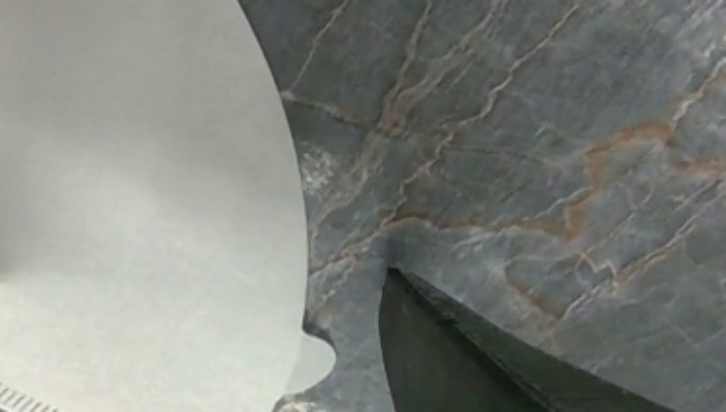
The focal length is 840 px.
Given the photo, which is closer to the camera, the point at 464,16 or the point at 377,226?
the point at 464,16

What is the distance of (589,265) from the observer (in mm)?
161

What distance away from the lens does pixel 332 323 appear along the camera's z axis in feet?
0.537

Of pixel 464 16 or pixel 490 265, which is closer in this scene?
pixel 464 16

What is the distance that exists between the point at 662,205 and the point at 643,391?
4.8 cm

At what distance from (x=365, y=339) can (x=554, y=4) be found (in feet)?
0.237

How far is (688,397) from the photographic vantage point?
0.186 m

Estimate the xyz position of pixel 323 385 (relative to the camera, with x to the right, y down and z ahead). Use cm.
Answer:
(-0.9, 3.7, 17.4)

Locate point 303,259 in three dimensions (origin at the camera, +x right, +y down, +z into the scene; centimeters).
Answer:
(-1.1, 1.0, 15.3)

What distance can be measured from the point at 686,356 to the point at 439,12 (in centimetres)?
9.2

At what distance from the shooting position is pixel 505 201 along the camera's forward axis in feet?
0.493

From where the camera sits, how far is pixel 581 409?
0.092 metres

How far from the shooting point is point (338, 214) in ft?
0.485

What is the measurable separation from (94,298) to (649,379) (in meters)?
0.112

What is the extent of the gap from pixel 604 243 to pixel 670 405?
0.049 m

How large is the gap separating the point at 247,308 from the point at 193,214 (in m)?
0.024

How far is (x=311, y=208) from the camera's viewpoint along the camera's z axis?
0.482ft

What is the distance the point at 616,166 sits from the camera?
0.487 feet

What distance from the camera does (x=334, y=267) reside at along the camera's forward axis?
0.509 feet

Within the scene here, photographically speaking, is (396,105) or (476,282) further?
(476,282)

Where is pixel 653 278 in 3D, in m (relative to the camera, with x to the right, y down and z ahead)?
(0.051, 0.013, 0.165)
